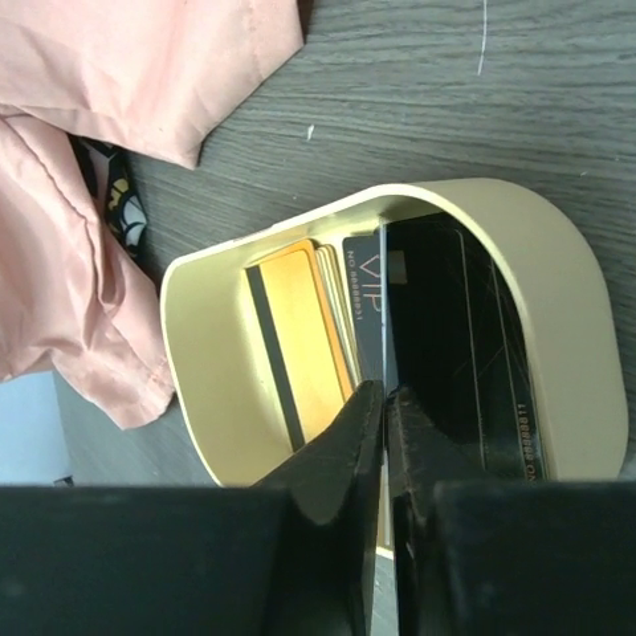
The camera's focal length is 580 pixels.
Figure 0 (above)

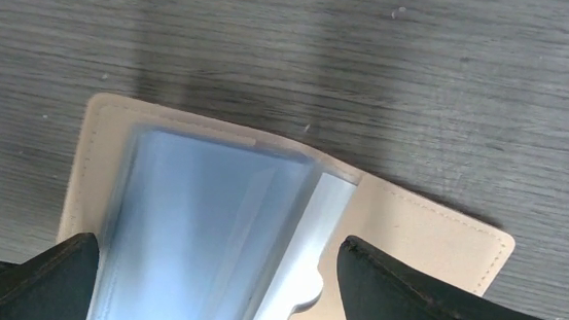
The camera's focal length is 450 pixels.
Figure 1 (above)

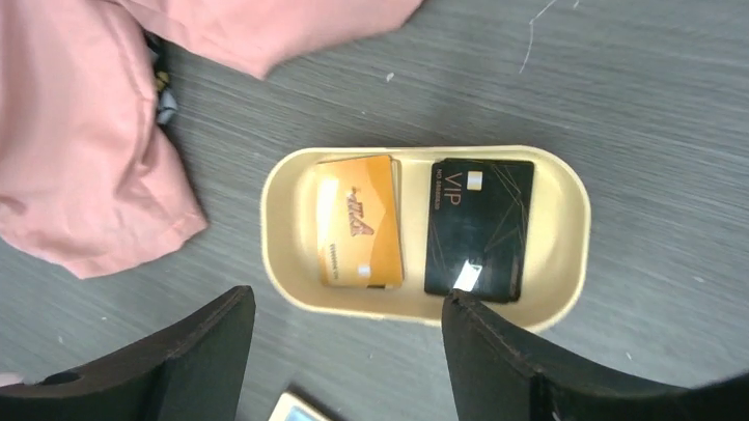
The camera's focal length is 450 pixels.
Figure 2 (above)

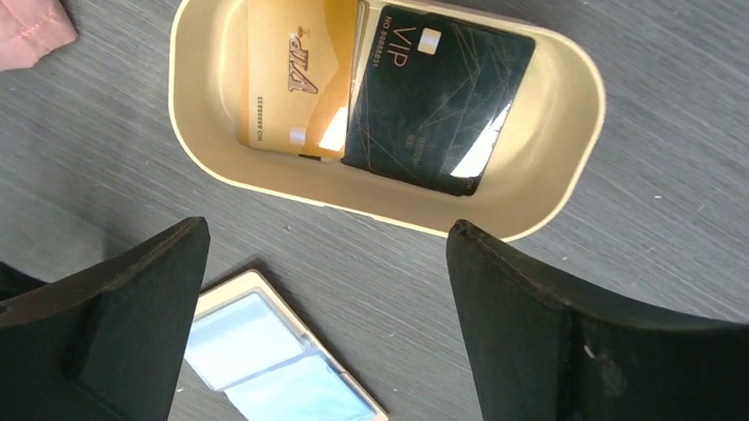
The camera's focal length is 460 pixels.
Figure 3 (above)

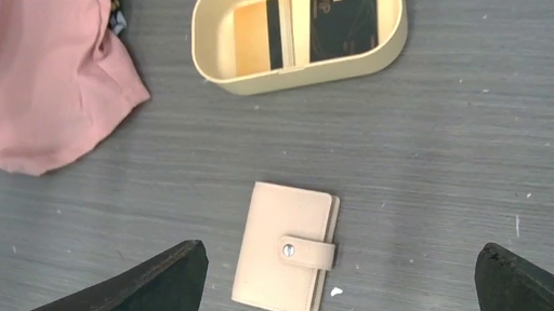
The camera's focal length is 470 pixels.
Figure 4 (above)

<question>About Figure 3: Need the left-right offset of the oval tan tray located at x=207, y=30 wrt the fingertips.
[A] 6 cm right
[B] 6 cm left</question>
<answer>B</answer>
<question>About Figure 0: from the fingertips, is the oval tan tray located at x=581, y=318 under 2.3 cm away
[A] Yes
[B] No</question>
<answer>B</answer>
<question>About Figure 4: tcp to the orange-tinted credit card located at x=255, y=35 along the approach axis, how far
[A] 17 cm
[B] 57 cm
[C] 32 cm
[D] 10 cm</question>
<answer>C</answer>
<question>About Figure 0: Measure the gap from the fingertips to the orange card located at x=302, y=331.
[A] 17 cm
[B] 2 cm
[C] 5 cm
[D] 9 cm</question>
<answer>D</answer>
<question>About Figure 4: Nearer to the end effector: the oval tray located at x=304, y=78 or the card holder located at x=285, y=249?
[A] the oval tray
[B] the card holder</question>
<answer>B</answer>
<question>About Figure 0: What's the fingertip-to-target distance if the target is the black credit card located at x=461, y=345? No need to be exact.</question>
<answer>3 cm.</answer>
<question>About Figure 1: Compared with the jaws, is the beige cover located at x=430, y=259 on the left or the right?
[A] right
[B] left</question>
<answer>A</answer>
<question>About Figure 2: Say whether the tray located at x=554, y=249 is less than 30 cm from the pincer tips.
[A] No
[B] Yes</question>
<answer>B</answer>
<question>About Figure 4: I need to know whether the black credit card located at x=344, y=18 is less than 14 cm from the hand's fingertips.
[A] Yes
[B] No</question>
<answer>B</answer>
